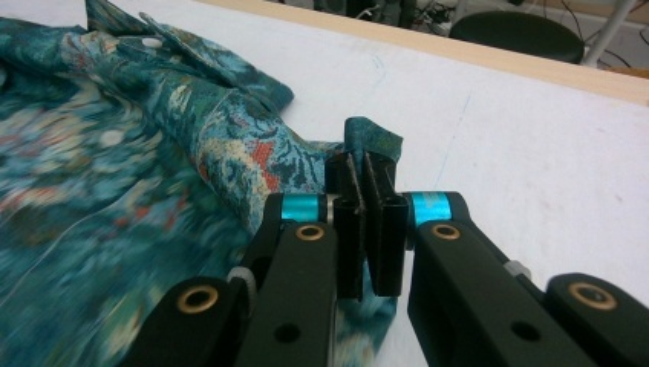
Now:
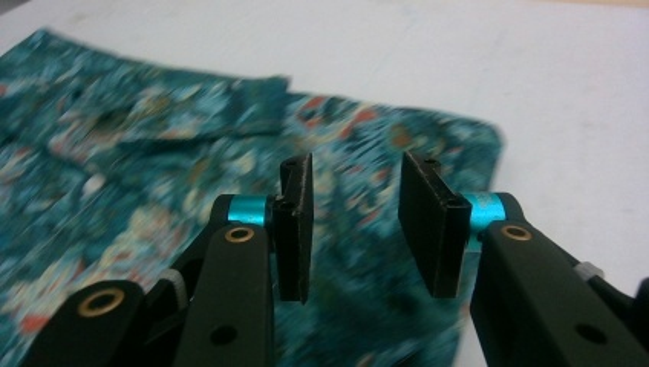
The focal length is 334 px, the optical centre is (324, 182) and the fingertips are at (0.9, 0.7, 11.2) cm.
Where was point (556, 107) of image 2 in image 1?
[518, 184]
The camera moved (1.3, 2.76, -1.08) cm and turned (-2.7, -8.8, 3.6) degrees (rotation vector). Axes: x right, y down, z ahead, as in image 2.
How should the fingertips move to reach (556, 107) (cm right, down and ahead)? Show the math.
Same point in image 1: (518, 184)
Lens distortion: small
Corrected for the turn = (518, 184) rotated by (2.7, 8.8, -3.6) degrees = (594, 152)
Shift in y = 152 - 107 = 45 px
Pixels from centre = 152 - 182 = -30 px
Depth = (focal length * move down - pixels from centre * move ahead) / shift = (334 * 2.76 - (-30) * (-1.08)) / 45 = (921.84 - 32.4) / 45 = 889.44 / 45 = 19.8 cm
Right of the camera ~ 13.9 cm
Down from the camera ~ -4.5 cm
Offset = (right, down, depth) - fingertips = (13.9, -4.5, 19.8) - (0.9, 0.7, 11.2) = (13.0, -5.2, 8.6) cm
Between the fingers? no
